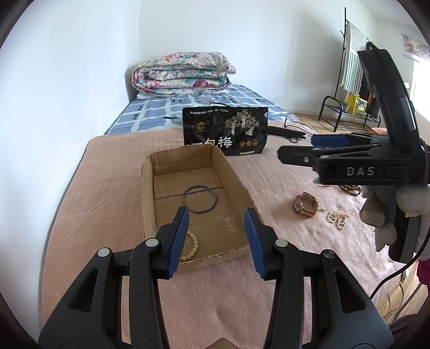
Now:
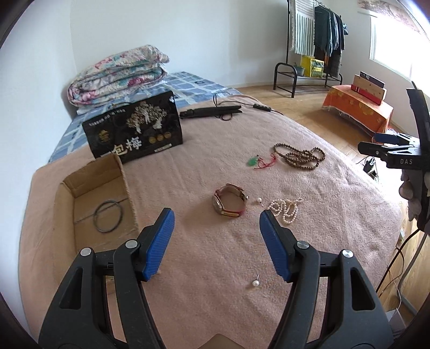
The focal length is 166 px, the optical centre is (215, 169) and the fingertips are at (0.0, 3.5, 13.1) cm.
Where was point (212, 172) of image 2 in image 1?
[290, 182]
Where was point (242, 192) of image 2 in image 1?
[315, 200]
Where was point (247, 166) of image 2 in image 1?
[314, 183]
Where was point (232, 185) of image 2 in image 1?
[308, 194]
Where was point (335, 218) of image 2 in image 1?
[368, 233]
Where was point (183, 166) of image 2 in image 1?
[267, 172]
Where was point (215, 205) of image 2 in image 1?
[296, 205]
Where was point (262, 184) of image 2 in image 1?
[325, 198]
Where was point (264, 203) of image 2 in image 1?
[326, 211]
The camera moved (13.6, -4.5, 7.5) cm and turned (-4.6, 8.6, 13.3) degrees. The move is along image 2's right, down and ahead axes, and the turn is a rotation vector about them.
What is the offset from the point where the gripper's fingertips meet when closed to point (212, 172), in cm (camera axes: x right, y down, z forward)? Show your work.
In image 1: (290, 182)
Lens distortion: too large to triangulate
Depth ~ 34.5 cm
Right of the camera = (x - centre x) * depth / focal length = (212 - 215) * 34.5 / 166 = -0.6 cm
Down from the camera = (y - centre y) * depth / focal length = (172 - 169) * 34.5 / 166 = 0.6 cm
From the fingertips = (right, down, depth) - fingertips = (-0.6, 0.6, 34.5) - (0.0, 3.5, 13.1) = (-0.6, -2.9, 21.4) cm
Between the fingers? no
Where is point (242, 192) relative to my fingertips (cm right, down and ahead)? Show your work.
In image 1: (315, 200)
Lens distortion: too large to triangulate
Depth ~ 28.1 cm
Right of the camera = (x - centre x) * depth / focal length = (242 - 215) * 28.1 / 166 = 4.6 cm
Down from the camera = (y - centre y) * depth / focal length = (192 - 169) * 28.1 / 166 = 3.9 cm
From the fingertips = (right, down, depth) - fingertips = (4.6, 3.9, 28.1) - (0.0, 3.5, 13.1) = (4.6, 0.4, 15.0) cm
Between the fingers? no
